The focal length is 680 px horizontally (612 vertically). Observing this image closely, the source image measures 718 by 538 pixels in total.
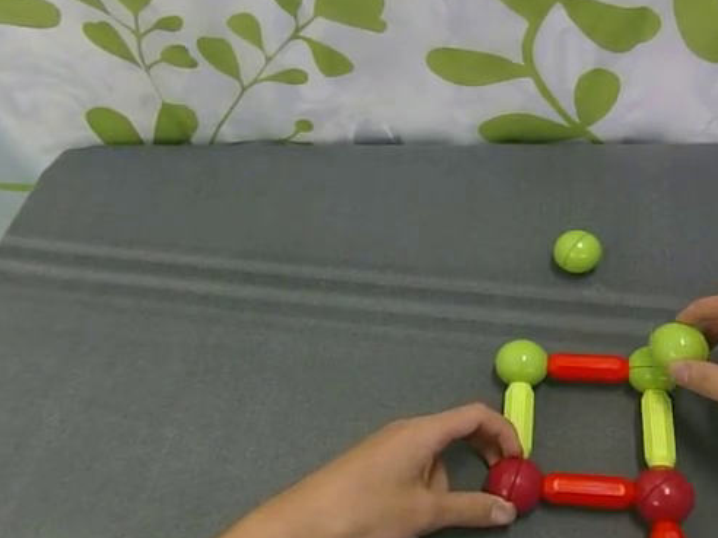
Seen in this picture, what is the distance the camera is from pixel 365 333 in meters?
0.505

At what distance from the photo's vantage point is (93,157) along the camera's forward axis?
0.678 metres

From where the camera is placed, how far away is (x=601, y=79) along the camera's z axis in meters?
0.521

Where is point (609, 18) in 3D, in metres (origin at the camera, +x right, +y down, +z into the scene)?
(0.182, -0.204, 0.470)

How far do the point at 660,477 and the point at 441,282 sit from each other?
218 millimetres

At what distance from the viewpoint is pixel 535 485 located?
38.9 centimetres

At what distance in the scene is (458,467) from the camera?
1.400 feet

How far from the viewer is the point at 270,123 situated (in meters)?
0.640

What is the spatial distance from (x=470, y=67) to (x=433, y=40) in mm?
40

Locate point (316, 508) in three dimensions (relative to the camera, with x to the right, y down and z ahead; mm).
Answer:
(-19, 128, 344)

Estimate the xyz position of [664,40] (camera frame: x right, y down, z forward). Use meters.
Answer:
(0.230, -0.192, 0.481)

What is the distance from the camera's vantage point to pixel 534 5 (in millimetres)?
474

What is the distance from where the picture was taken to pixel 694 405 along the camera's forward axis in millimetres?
410

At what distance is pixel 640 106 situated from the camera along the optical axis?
21.44 inches

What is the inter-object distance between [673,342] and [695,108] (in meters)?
0.264
